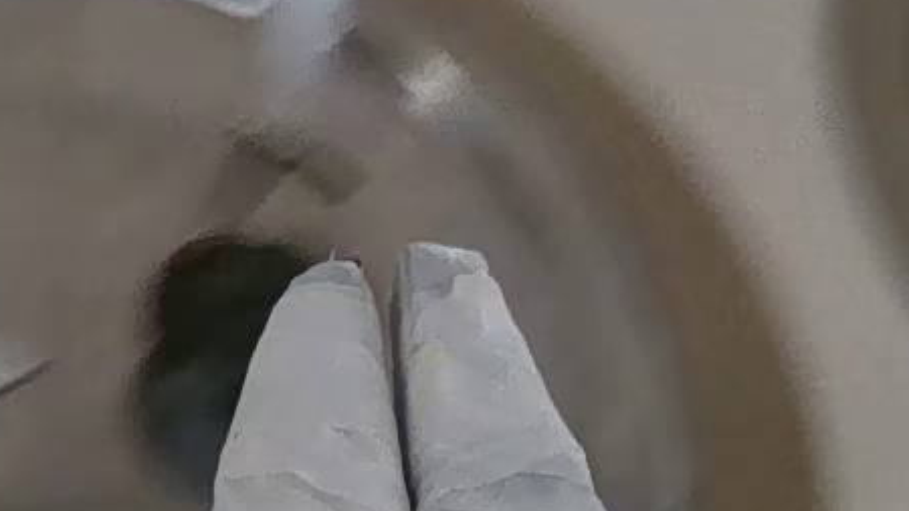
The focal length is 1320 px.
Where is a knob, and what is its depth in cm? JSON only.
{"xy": [190, 340], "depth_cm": 25.7}
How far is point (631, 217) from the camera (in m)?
0.310
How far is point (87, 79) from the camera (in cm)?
30.6
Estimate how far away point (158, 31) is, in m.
0.317
